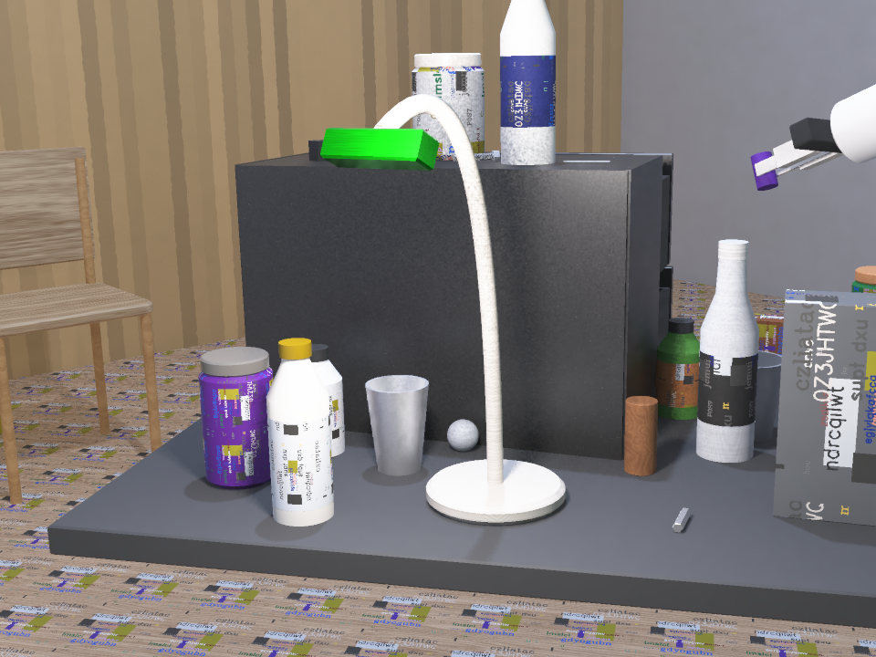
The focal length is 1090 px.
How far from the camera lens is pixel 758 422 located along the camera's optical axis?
1.204 m

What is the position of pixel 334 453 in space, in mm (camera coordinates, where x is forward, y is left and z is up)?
(1193, 113, -137)

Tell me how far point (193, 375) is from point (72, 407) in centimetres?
47.7

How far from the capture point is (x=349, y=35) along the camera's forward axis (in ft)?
14.732

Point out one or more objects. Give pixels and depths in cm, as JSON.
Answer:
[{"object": "bottle", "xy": [299, 439], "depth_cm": 99.1}, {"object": "jar", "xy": [235, 416], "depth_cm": 107.9}]

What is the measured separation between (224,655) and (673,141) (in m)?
3.956

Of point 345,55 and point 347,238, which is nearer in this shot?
point 347,238

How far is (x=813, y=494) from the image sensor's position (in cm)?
99.5

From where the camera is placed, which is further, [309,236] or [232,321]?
[232,321]

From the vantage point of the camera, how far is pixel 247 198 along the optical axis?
1.254m

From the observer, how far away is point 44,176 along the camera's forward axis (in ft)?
9.931

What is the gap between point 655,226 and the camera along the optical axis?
125.2 cm

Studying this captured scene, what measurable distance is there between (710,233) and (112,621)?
379.8cm

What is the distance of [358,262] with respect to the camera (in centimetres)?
122.2

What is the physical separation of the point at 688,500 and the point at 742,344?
0.179 m

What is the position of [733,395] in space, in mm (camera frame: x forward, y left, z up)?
(1133, -307, -70)

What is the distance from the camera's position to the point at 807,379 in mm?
974

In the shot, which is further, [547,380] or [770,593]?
[547,380]
